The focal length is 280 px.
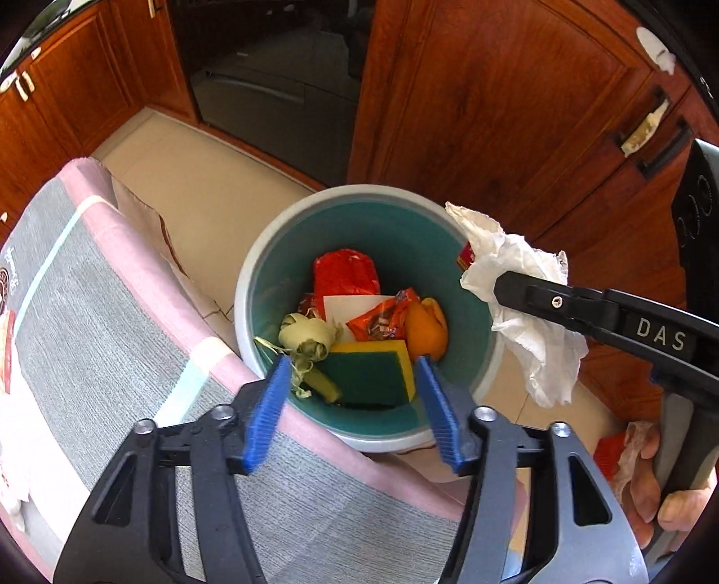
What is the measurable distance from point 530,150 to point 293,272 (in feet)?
1.111

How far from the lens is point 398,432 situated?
0.631ft

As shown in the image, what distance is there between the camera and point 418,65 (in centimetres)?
26.3

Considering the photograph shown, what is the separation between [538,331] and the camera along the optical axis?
11.1 centimetres

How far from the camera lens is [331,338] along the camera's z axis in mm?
269

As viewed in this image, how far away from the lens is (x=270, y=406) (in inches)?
3.35

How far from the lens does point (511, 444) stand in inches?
2.28

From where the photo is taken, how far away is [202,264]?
0.642 m

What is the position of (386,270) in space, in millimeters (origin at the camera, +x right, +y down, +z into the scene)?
(43, -26, 344)

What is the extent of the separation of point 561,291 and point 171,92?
3.548 feet

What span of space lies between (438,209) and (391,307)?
0.409 ft

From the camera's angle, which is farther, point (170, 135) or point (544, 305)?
point (170, 135)

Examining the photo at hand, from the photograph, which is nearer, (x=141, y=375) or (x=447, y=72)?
(x=141, y=375)

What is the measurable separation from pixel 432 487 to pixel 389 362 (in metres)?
0.153

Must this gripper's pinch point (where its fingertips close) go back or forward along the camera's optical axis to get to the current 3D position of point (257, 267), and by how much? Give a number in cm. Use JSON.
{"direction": "forward", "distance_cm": 8.6}

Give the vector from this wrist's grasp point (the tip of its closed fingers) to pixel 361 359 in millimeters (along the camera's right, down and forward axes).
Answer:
(10, 36, 152)

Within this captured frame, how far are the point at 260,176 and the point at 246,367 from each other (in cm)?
74.0

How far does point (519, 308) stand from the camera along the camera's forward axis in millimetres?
115

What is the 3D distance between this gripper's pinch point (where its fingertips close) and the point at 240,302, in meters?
0.111

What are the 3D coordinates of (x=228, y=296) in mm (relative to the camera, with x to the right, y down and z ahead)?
(-299, 11, 626)

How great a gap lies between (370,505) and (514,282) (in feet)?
0.448

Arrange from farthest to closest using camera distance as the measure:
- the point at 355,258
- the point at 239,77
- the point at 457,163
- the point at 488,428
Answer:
the point at 239,77 > the point at 457,163 > the point at 355,258 > the point at 488,428

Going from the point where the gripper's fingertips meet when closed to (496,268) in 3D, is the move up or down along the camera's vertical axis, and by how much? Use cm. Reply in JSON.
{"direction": "up", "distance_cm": 4.6}

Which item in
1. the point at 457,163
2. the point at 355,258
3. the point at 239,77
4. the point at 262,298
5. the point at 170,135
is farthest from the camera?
the point at 170,135

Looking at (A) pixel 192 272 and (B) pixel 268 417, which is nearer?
(B) pixel 268 417

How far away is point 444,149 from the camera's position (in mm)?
363

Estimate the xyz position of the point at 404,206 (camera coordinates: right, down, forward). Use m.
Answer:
(0.051, -0.082, 0.256)
